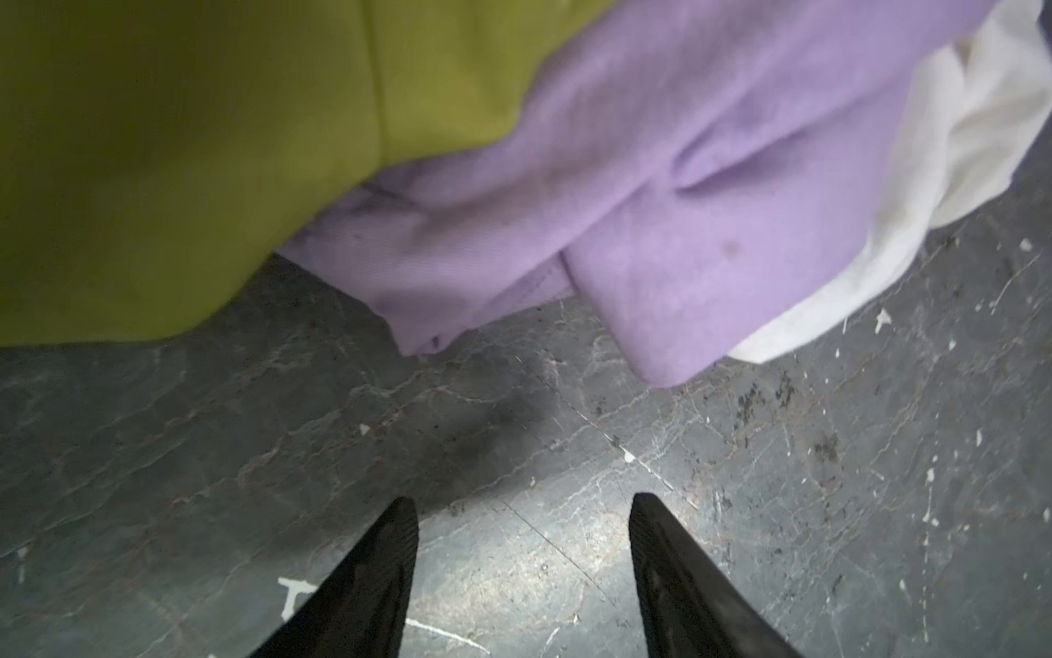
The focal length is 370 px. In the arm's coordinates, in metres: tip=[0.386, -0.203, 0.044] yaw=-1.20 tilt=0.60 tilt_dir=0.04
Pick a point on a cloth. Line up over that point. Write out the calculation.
Cloth: at (677, 190)
Spot straight below the gripper: (502, 484)
Offset right in the image ≈ 0.029 m
Offset up in the image ≈ 0.075 m
Image right, in the arm's axes = (cos(yaw), sin(yaw)) = (cos(-1.20), sin(-1.20)) = (0.362, -0.932)
Image up, in the arm's axes = (-sin(yaw), cos(yaw)) = (0.932, 0.362)
Move = offset right × image right + offset up × image up = 0.029 × (0.362, -0.932) + 0.075 × (0.932, 0.362) = (0.080, 0.000) m
New position = tip + move = (0.386, -0.203) + (0.080, 0.000) = (0.466, -0.203) m
Distance to move = √(0.080² + 0.000²) = 0.080 m
Lined up before the move (within 0.02 m)? 0.080 ≥ 0.02, so no
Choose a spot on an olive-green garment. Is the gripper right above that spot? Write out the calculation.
Olive-green garment: at (126, 227)
Spot straight below the gripper: (502, 484)
Offset right in the image ≈ -0.067 m
Offset up in the image ≈ 0.058 m
Image right, in the arm's axes = (cos(yaw), sin(yaw)) = (cos(-1.20), sin(-1.20)) = (0.362, -0.932)
Image up, in the arm's axes = (-sin(yaw), cos(yaw)) = (0.932, 0.362)
Move = offset right × image right + offset up × image up = -0.067 × (0.362, -0.932) + 0.058 × (0.932, 0.362) = (0.030, 0.083) m
New position = tip + move = (0.386, -0.203) + (0.030, 0.083) = (0.416, -0.120) m
Distance to move = √(0.030² + 0.083²) = 0.088 m
Lined up (within 0.02 m)? 0.088 ≥ 0.02, so no
